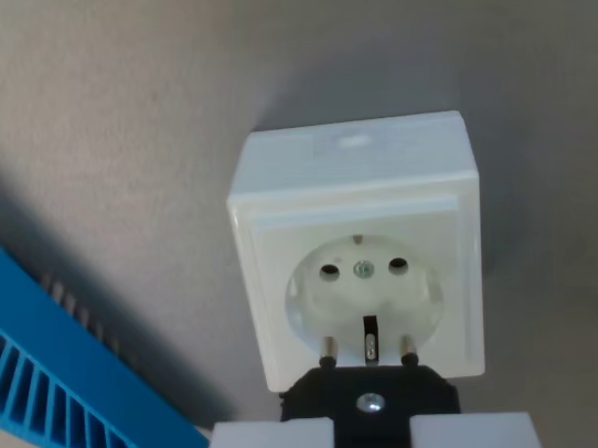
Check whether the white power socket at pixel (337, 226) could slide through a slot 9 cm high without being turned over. yes
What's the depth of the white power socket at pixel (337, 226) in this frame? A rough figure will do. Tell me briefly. Its depth is about 16 cm.
